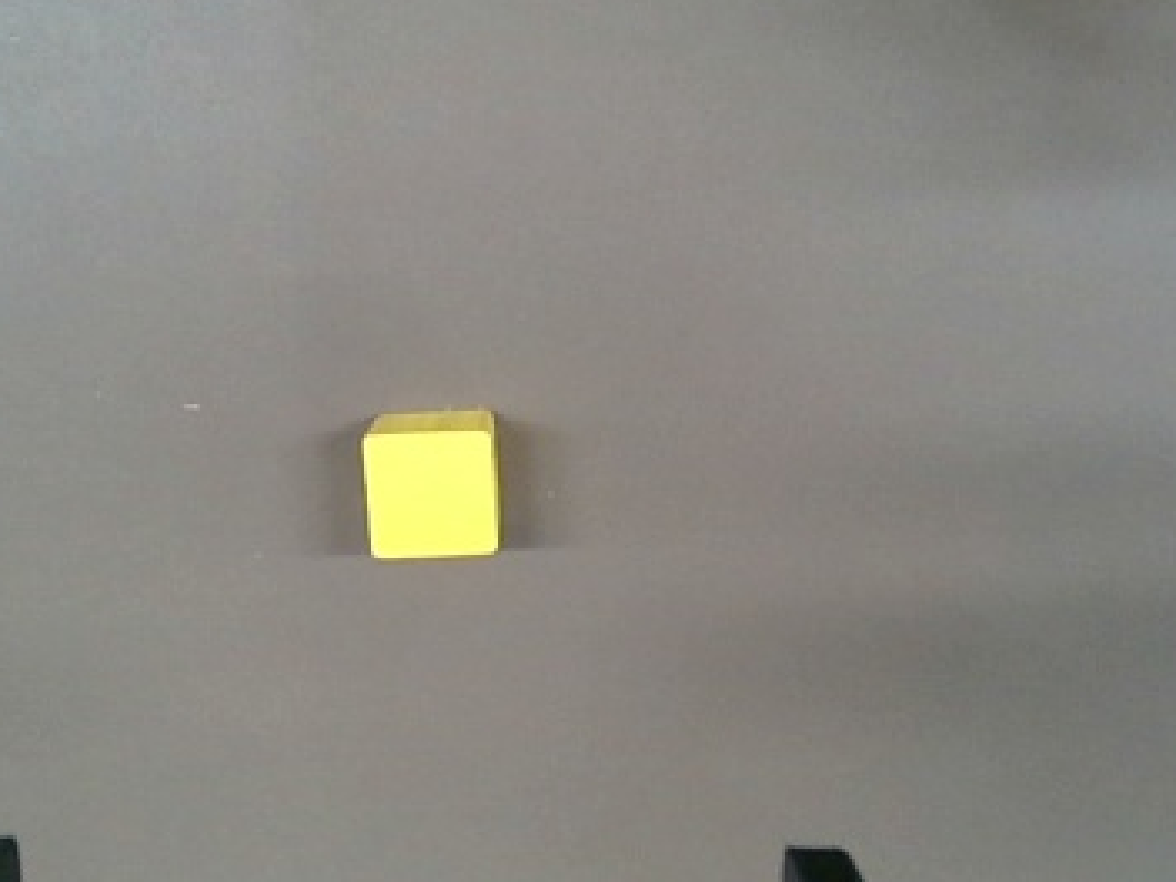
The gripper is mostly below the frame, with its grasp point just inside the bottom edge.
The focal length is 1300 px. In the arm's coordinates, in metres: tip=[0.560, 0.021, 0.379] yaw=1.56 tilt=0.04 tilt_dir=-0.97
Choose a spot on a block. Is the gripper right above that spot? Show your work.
Block: at (432, 486)
Where the gripper would land: (492, 444)
Gap right in the picture ≈ -0.024 m
Gap up in the picture ≈ -0.016 m
Picture right, in the arm's axes = (cos(yaw), sin(yaw)) = (cos(1.56), sin(1.56)) = (0.011, 1.000)
Picture up, in the arm's axes = (-sin(yaw), cos(yaw)) = (-1.000, 0.011)
Move = gap right × picture right + gap up × picture up = -0.024 × (0.011, 1.000) + (-0.016) × (-1.000, 0.011) = (0.016, -0.024) m
Goal = tip + move = (0.560, 0.021) + (0.016, -0.024) = (0.576, -0.003) m
Distance to move = √(0.016² + (-0.024)²) = 0.029 m
Lined up (within 0.02 m)? 0.029 ≥ 0.02, so no
